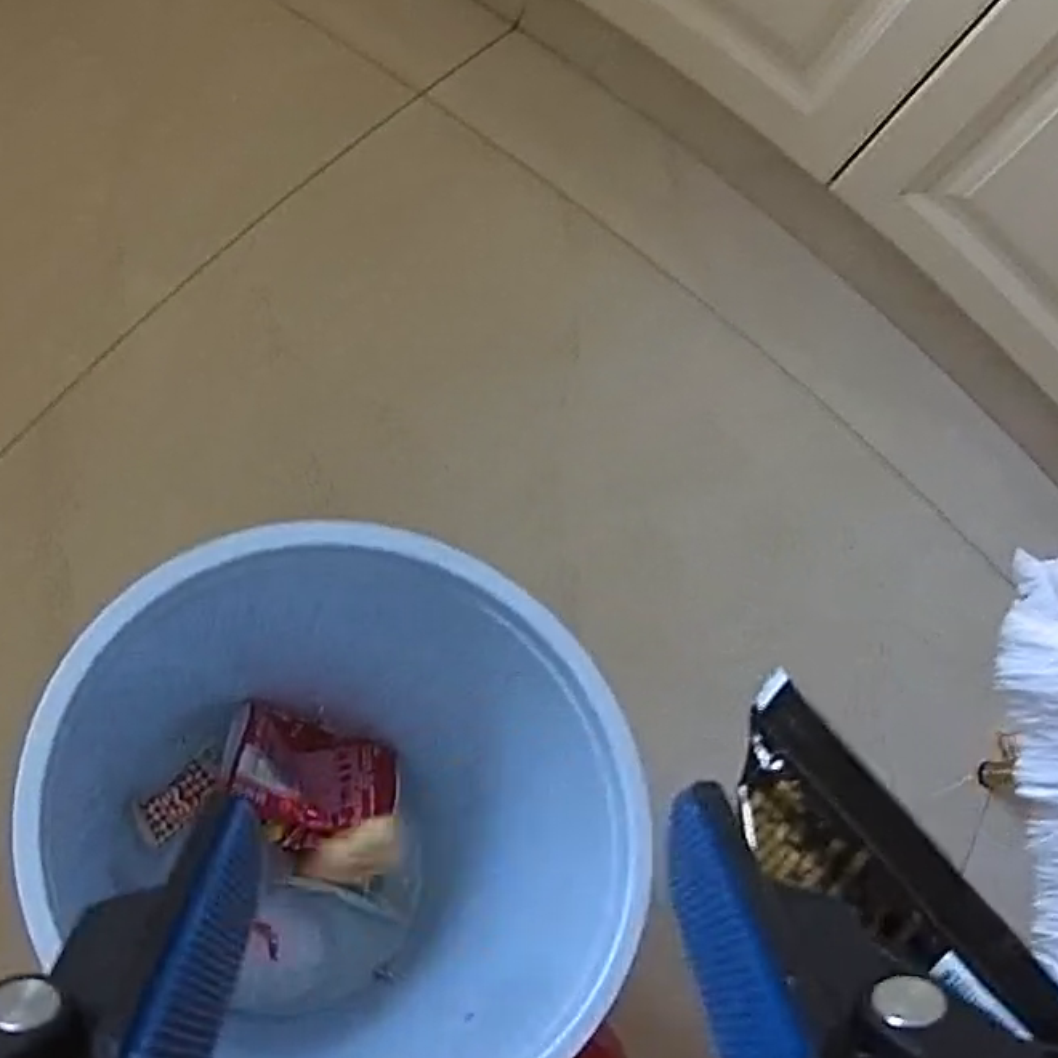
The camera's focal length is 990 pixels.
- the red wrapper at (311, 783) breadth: 10.0 cm
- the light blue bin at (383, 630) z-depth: 44.8 cm
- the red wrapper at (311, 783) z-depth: 54.5 cm
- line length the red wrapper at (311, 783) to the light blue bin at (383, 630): 14.3 cm
